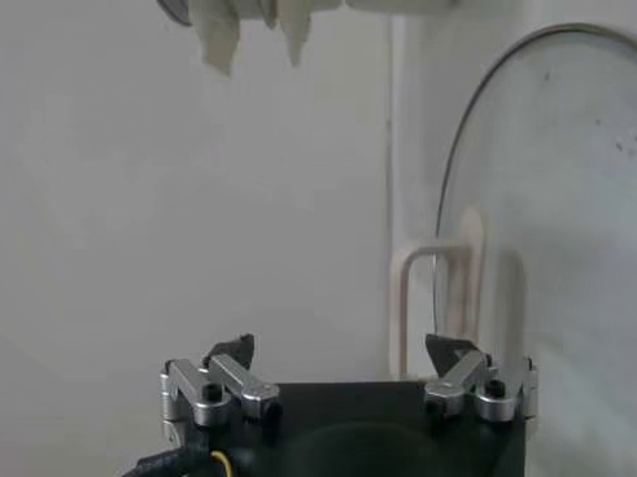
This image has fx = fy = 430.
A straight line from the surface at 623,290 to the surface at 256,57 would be 22.0 inches long.
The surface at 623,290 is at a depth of 6.1 inches.
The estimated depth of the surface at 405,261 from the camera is 8.7 inches.
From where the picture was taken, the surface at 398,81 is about 21.7 inches away.
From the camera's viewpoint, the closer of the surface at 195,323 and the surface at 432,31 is the surface at 432,31.
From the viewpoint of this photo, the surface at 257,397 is 6.0 inches away.
